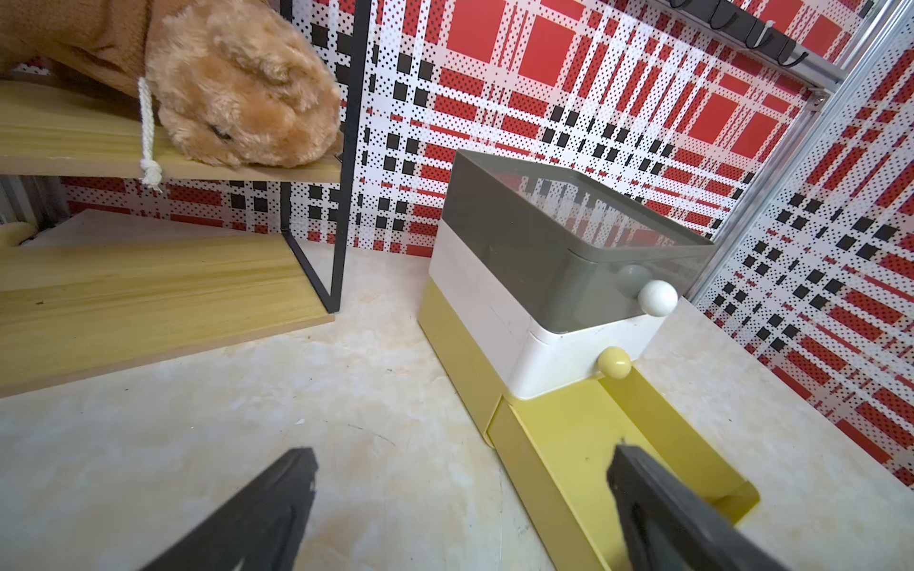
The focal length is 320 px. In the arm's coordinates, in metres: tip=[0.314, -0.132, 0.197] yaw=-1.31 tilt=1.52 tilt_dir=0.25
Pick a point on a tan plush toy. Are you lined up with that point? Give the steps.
Tan plush toy: pixel (237, 83)
Spot straight below the gripper: below the image
Error right in the image ≈ -0.162 m
Error up in the image ≈ 0.177 m
Image right, in the arm's axes = (cos(yaw), sin(yaw)) = (cos(-1.31), sin(-1.31)) = (0.258, -0.966)
Image up, in the arm's axes = (-sin(yaw), cos(yaw)) = (0.966, 0.258)
Move = error right × image right + error up × image up = -0.162 × (0.258, -0.966) + 0.177 × (0.966, 0.258) = (0.129, 0.202) m
Target = tip + move = (0.314, -0.132) + (0.129, 0.202) = (0.443, 0.070) m
Distance to move = √(0.129² + 0.202²) = 0.240 m
Lined up (within 0.02 m)? 0.240 ≥ 0.02, so no
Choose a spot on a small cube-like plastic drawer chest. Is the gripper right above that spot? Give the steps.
Small cube-like plastic drawer chest: pixel (499, 237)
Spot straight below the gripper: below the image
Error right in the image ≈ 0.035 m
Error up in the image ≈ 0.201 m
Image right, in the arm's axes = (cos(yaw), sin(yaw)) = (cos(-1.31), sin(-1.31)) = (0.258, -0.966)
Image up, in the arm's axes = (-sin(yaw), cos(yaw)) = (0.966, 0.258)
Move = error right × image right + error up × image up = 0.035 × (0.258, -0.966) + 0.201 × (0.966, 0.258) = (0.203, 0.018) m
Target = tip + move = (0.314, -0.132) + (0.203, 0.018) = (0.517, -0.114) m
Distance to move = √(0.203² + 0.018²) = 0.204 m
Lined up (within 0.02 m)? 0.204 ≥ 0.02, so no
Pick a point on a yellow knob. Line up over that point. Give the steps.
Yellow knob: pixel (614, 362)
Spot straight below the gripper: below the image
Error right in the image ≈ 0.165 m
Error up in the image ≈ 0.163 m
Image right, in the arm's axes = (cos(yaw), sin(yaw)) = (cos(-1.31), sin(-1.31)) = (0.258, -0.966)
Image up, in the arm's axes = (-sin(yaw), cos(yaw)) = (0.966, 0.258)
Move = error right × image right + error up × image up = 0.165 × (0.258, -0.966) + 0.163 × (0.966, 0.258) = (0.200, -0.117) m
Target = tip + move = (0.314, -0.132) + (0.200, -0.117) = (0.514, -0.249) m
Distance to move = √(0.200² + (-0.117)²) = 0.232 m
Lined up before moving (within 0.02 m)? 0.232 ≥ 0.02, so no
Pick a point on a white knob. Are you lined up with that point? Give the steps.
White knob: pixel (656, 298)
Spot straight below the gripper: below the image
Error right in the image ≈ 0.161 m
Error up in the image ≈ 0.159 m
Image right, in the arm's axes = (cos(yaw), sin(yaw)) = (cos(-1.31), sin(-1.31)) = (0.258, -0.966)
Image up, in the arm's axes = (-sin(yaw), cos(yaw)) = (0.966, 0.258)
Move = error right × image right + error up × image up = 0.161 × (0.258, -0.966) + 0.159 × (0.966, 0.258) = (0.195, -0.115) m
Target = tip + move = (0.314, -0.132) + (0.195, -0.115) = (0.509, -0.247) m
Distance to move = √(0.195² + (-0.115)²) = 0.226 m
Lined up (within 0.02 m)? 0.226 ≥ 0.02, so no
